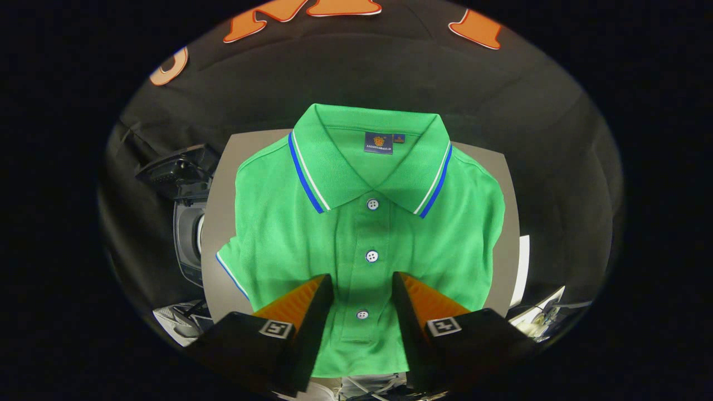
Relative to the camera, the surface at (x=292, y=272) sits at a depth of 144 millimeters.
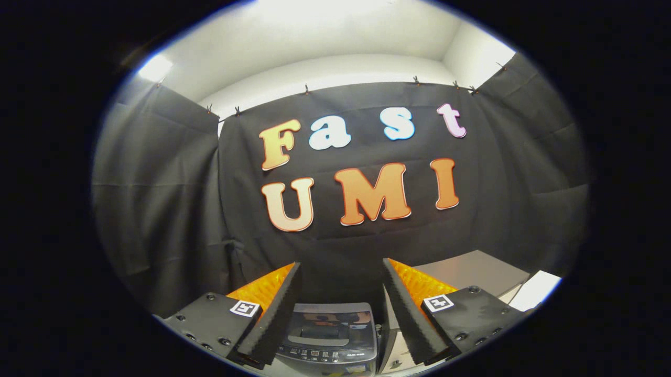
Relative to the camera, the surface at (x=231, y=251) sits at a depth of 706 millimeters.
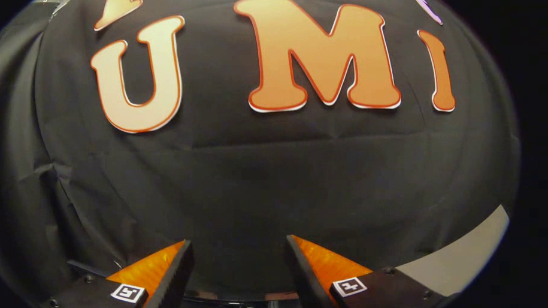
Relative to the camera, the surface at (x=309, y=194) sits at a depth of 469 millimeters.
